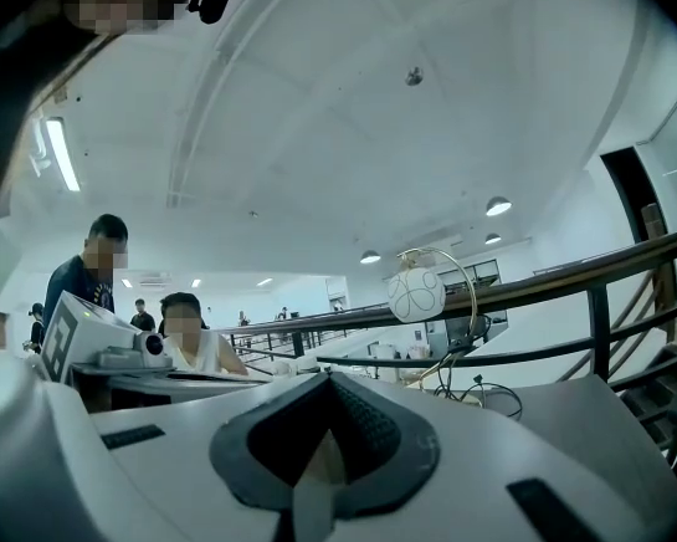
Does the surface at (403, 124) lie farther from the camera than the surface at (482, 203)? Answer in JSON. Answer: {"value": false}
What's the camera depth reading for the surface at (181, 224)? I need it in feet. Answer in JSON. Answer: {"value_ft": 9.1}
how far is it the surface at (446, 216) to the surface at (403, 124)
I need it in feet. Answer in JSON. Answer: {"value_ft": 9.4}
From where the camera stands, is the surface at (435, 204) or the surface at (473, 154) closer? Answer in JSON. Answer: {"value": "surface at (473, 154)"}
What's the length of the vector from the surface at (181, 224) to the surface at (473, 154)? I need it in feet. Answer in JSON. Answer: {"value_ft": 17.7}
